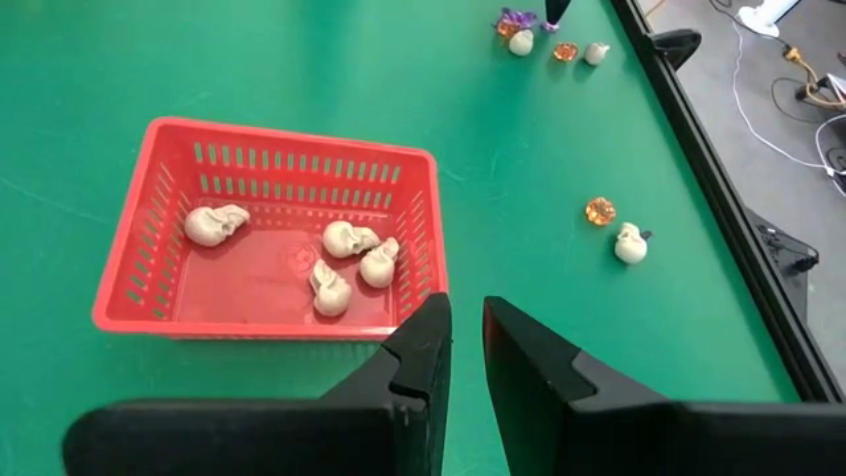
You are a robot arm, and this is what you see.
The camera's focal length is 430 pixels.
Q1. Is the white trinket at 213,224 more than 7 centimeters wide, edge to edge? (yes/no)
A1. No.

